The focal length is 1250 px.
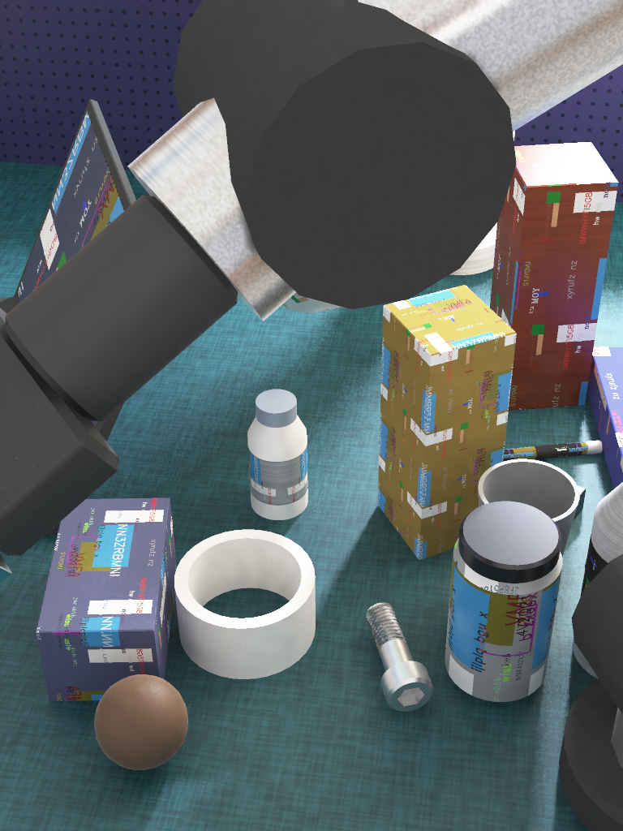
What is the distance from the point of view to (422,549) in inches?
35.75

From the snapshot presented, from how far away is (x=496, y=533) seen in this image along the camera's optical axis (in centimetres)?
75.6

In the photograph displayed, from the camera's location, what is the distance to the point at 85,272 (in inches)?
17.80

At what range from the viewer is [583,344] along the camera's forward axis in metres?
1.025

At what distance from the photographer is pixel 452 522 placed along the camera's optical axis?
90.5 cm

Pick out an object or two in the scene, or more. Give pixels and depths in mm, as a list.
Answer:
- bottle (277, 457): 914 mm

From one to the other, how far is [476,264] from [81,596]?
23.31 inches

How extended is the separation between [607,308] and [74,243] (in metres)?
0.501

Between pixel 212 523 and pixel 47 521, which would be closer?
pixel 47 521

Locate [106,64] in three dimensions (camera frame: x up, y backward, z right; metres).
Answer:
(0.382, -1.362, -0.223)

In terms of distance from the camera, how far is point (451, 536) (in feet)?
2.996

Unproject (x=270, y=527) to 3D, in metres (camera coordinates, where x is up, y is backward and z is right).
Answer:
(-0.084, -0.944, -0.031)

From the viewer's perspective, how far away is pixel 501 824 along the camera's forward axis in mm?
735

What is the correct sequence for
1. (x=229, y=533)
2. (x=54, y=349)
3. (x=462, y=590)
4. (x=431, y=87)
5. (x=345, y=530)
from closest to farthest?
(x=431, y=87)
(x=54, y=349)
(x=462, y=590)
(x=229, y=533)
(x=345, y=530)

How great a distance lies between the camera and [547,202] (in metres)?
0.942

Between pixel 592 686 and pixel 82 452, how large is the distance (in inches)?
17.58

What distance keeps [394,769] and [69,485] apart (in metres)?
0.394

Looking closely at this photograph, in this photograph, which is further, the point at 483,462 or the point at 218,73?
the point at 483,462
